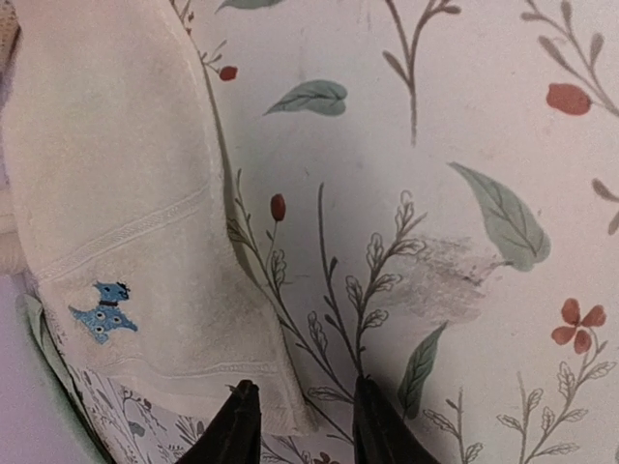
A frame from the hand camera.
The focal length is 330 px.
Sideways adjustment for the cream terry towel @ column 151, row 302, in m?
left: 0.069 m
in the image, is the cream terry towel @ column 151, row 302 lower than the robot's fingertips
no
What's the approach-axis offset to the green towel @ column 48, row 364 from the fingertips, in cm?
~13.0 cm
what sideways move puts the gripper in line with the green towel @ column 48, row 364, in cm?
left: 31.6 cm
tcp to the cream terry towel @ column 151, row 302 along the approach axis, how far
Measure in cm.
~4.3 cm
